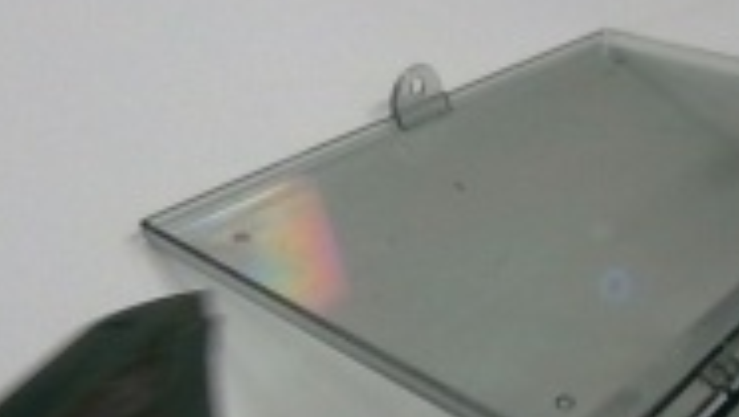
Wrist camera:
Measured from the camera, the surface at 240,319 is 19.3 cm away.
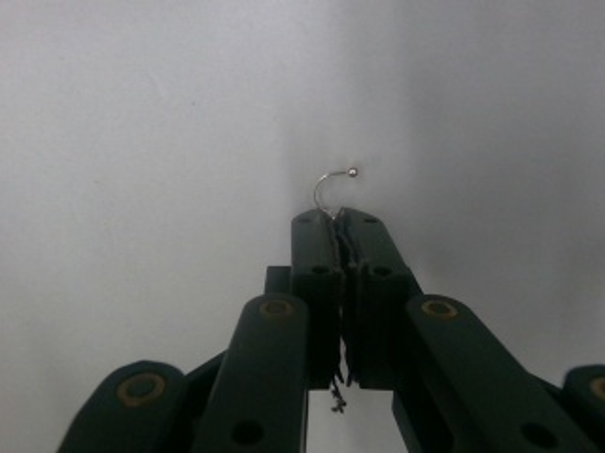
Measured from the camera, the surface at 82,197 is 10.3 cm away.
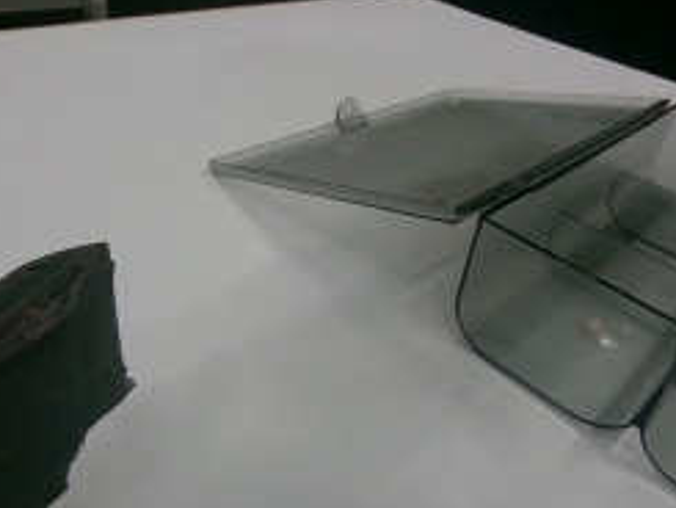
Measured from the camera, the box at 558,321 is 16.1 cm away.
